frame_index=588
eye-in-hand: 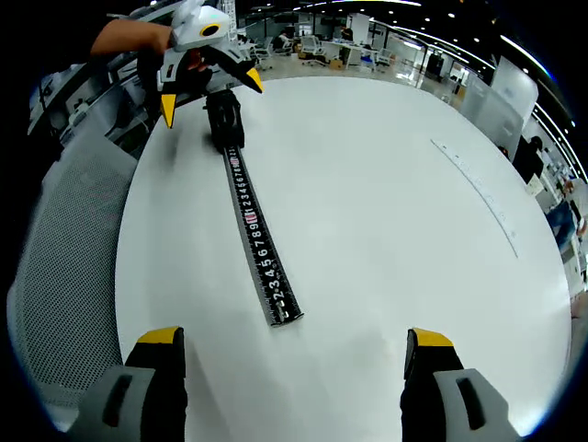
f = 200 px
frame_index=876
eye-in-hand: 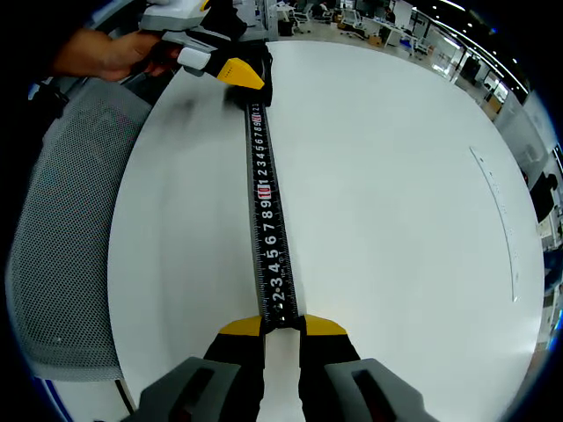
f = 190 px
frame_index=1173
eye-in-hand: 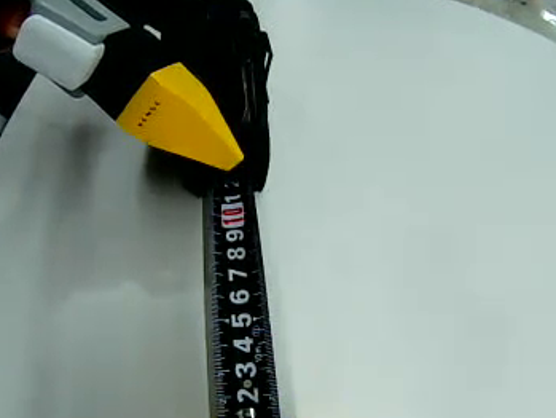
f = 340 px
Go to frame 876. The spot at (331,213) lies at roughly 147 mm from the camera.
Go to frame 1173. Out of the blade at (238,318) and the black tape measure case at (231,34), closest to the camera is the blade.
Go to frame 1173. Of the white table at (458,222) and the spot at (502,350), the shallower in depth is the spot at (502,350).
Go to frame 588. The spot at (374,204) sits 204 mm from the camera.
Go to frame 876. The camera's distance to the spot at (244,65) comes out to 141 mm.
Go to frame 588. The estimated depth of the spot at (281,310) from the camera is 148 mm.
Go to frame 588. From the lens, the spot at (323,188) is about 216 mm away.
